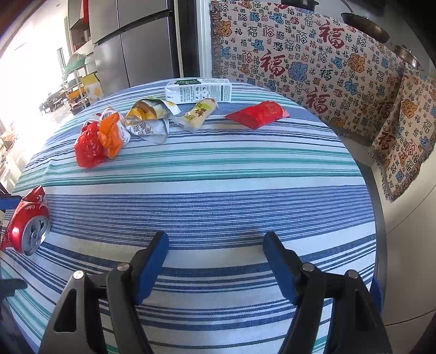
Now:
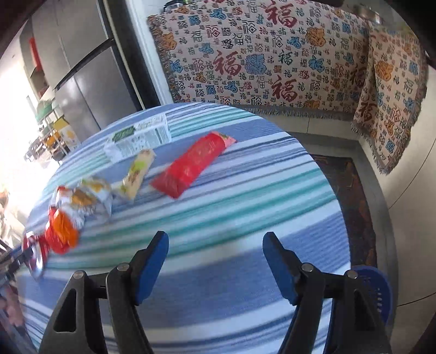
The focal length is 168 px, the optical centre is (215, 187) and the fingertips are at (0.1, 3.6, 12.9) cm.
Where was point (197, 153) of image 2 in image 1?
[266, 108]
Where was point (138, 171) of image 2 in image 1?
[204, 109]
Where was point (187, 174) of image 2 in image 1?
[260, 118]
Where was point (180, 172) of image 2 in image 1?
[255, 114]
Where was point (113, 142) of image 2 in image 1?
[177, 85]
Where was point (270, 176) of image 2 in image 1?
[314, 145]
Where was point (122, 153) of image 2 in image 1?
[181, 97]
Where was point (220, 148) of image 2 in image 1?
[280, 115]
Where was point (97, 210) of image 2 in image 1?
[152, 130]
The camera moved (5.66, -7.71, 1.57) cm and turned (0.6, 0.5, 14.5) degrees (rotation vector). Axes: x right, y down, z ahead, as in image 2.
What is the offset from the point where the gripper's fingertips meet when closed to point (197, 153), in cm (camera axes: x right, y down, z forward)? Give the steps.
In image 1: (266, 108)
Lens distortion: too large to triangulate
Depth ≈ 18.6 cm
Right of the camera = (x - centre x) × depth / focal length = (197 - 215) × 18.6 / 168 = -2.0 cm
Down from the camera = (y - centre y) × depth / focal length = (153 - 187) × 18.6 / 168 = -3.8 cm
Offset = (right, down, depth) - fingertips = (-2.0, -3.8, 18.6) - (0.1, 3.6, 12.9) = (-2.1, -7.4, 5.7) cm
Is that point where the fingertips would close? no
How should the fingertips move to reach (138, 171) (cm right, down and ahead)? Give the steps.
In image 1: (204, 109)
Lens distortion: too large to triangulate
Depth ≈ 20.3 cm
Right of the camera ≈ -10.1 cm
Down from the camera ≈ -2.2 cm
Offset = (right, down, depth) - fingertips = (-10.1, -2.2, 20.3) - (0.1, 3.6, 12.9) = (-10.2, -5.8, 7.4) cm
Is that point where the fingertips would close? no
